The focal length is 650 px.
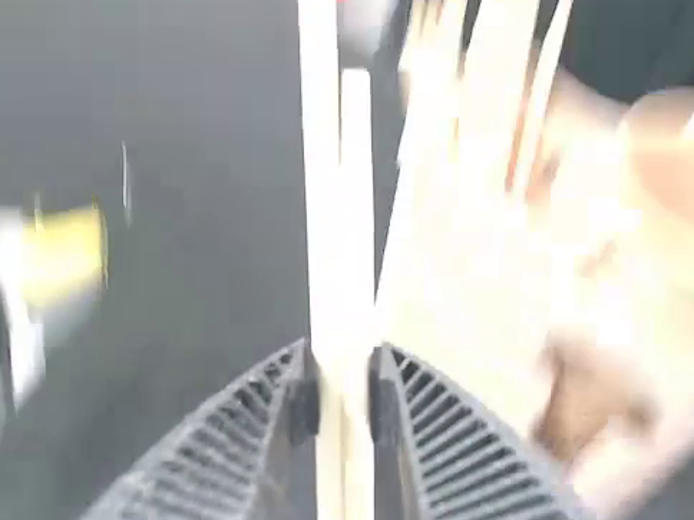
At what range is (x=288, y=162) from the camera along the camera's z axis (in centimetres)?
44.0

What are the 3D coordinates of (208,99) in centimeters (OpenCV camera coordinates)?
(-9.9, -11.5, 47.0)

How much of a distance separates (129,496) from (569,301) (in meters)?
0.17

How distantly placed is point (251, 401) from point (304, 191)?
1.064ft

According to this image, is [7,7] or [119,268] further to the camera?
[7,7]

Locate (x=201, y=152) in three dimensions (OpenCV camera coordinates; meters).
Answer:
(-0.096, -0.071, 0.436)

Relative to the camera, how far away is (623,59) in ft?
2.35

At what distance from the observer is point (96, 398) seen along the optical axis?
1.070 feet

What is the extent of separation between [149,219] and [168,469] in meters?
0.32

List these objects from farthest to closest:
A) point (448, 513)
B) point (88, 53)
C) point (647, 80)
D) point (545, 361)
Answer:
point (647, 80), point (88, 53), point (545, 361), point (448, 513)

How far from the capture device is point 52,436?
31.4 centimetres

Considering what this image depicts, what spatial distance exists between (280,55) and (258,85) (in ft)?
0.14

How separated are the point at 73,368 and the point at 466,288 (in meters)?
0.20

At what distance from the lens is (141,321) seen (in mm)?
354

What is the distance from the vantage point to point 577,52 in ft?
2.42

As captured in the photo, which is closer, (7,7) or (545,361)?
(545,361)

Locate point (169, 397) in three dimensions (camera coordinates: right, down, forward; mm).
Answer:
(-88, 68, 330)

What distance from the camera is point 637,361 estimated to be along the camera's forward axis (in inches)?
8.07

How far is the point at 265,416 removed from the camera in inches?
4.13

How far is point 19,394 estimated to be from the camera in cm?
32.5

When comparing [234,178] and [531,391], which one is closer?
[531,391]

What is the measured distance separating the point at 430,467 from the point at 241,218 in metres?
0.33

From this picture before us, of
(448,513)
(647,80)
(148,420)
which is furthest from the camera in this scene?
(647,80)
